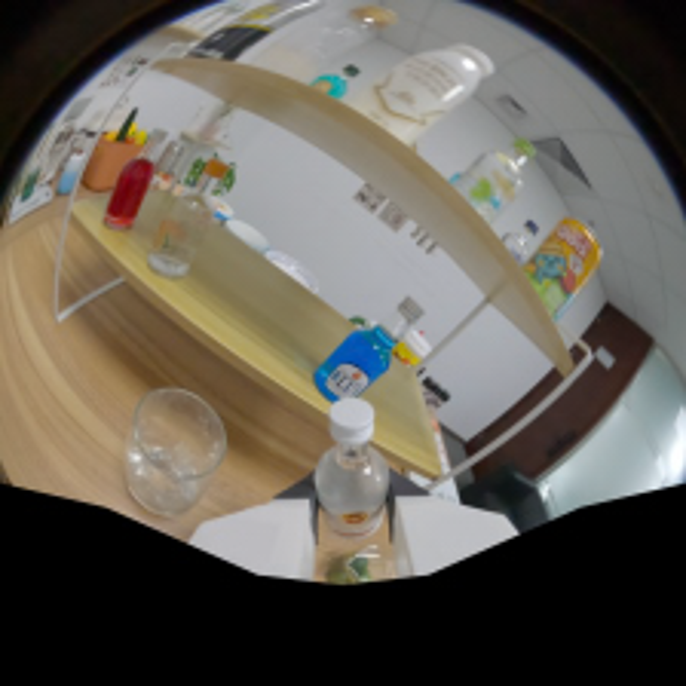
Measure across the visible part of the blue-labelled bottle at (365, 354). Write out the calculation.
Physical size ≈ 9.7 cm
Edges: (325, 395), (416, 304)
Apparent size = √((416 - 325)² + (395 - 304)²) = 129 px
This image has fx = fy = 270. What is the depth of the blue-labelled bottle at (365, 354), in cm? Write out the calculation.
Distance from the camera = focal length · physical size / apparent size = 270 · 9.7 / 129 = 20.3 cm
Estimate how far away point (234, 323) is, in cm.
19.8
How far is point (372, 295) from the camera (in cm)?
203.8
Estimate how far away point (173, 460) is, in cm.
19.5
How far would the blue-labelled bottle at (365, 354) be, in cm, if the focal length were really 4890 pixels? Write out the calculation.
Distance from the camera = focal length · physical size / apparent size = 4890 · 9.7 / 129 = 367.7 cm
